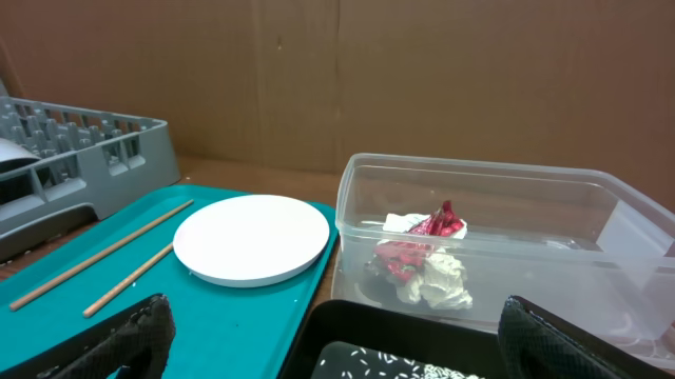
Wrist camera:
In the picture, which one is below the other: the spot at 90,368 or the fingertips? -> the spot at 90,368
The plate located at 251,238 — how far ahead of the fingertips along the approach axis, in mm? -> approximately 295 millimeters
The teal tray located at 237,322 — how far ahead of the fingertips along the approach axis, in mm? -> approximately 165 millimeters
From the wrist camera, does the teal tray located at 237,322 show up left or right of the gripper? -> left
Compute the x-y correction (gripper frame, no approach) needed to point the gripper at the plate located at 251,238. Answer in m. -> left 0.107 meters / down 0.167 meters
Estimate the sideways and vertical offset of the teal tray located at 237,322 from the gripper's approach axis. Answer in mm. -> left 91 millimeters / down 176 millimeters
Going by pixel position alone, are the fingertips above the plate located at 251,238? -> no
